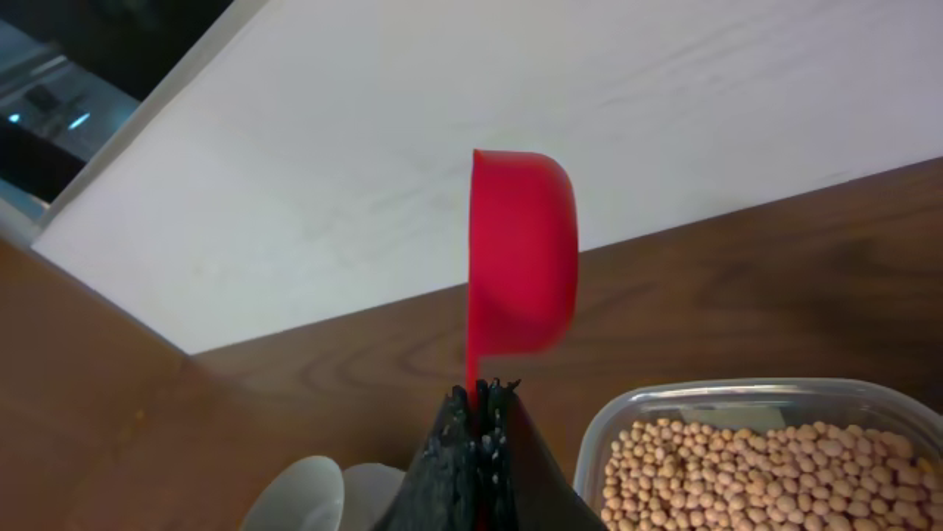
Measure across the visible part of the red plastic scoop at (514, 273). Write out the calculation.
Actual size ≈ 2.2 cm
Edges: (469, 272), (575, 275)
Size in pixels = √((575 - 469)² + (275 - 272)²) = 106 px
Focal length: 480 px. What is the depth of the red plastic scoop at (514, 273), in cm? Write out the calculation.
Depth = focal length · actual size / size in pixels = 480 · 2.2 / 106 = 10.0 cm
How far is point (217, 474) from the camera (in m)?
0.63
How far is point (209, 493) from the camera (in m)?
0.61
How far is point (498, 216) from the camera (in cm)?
9.7
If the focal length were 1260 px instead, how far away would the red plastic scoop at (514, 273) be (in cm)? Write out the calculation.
Depth = focal length · actual size / size in pixels = 1260 · 2.2 / 106 = 26.2 cm
